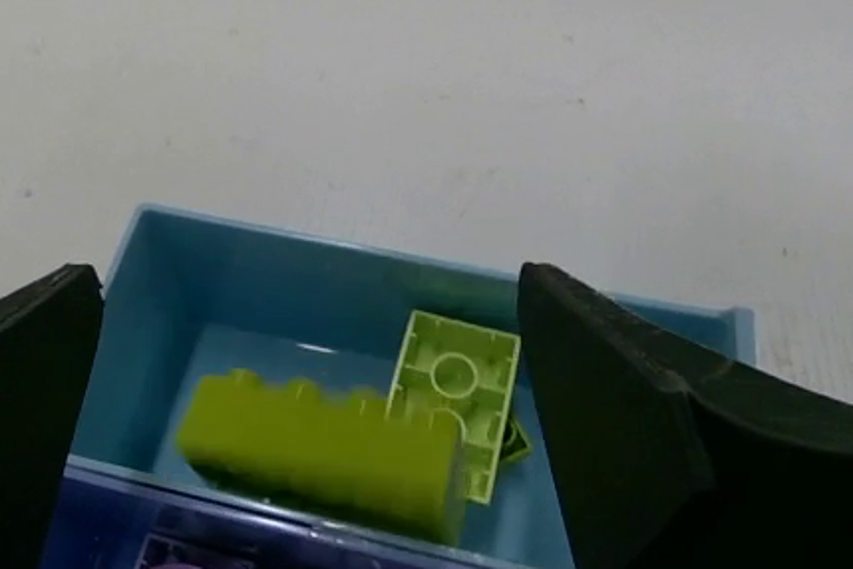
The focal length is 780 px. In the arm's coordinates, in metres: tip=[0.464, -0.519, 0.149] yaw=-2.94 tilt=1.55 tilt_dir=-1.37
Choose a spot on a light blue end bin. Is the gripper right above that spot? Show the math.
Light blue end bin: pixel (271, 307)
Spot straight below the gripper: (325, 412)
Error right in the image: about -0.019 m
Error up in the image: about 0.048 m
Image right, in the arm's axes = (cos(yaw), sin(yaw)) = (cos(-2.94), sin(-2.94)) = (-0.980, -0.200)
Image up, in the arm's axes = (-sin(yaw), cos(yaw)) = (0.200, -0.980)
Move = error right * image right + error up * image up = -0.019 * (-0.980, -0.200) + 0.048 * (0.200, -0.980) = (0.028, -0.043) m
Goal = tip + move = (0.464, -0.519) + (0.028, -0.043) = (0.492, -0.562) m
Length of the move = sqrt(0.028^2 + (-0.043)^2) = 0.051 m
Lined up (within 0.02 m)? 0.051 >= 0.02, so no
